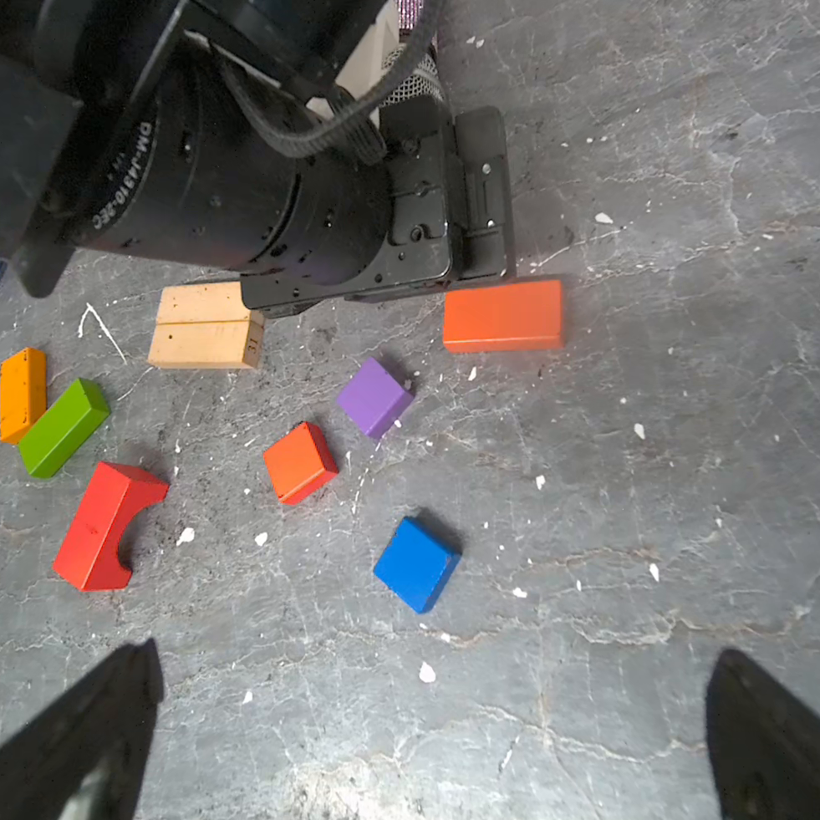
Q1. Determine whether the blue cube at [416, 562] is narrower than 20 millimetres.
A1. no

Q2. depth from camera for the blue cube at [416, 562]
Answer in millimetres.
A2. 260 millimetres or so.

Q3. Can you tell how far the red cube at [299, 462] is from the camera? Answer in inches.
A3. Its depth is about 11.7 inches.

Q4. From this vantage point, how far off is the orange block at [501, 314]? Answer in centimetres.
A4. The camera is 28.1 centimetres from the orange block at [501, 314].

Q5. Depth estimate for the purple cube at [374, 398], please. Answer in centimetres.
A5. I'd estimate 29.3 centimetres.

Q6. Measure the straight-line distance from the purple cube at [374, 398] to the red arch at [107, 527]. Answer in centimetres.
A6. About 16.6 centimetres apart.

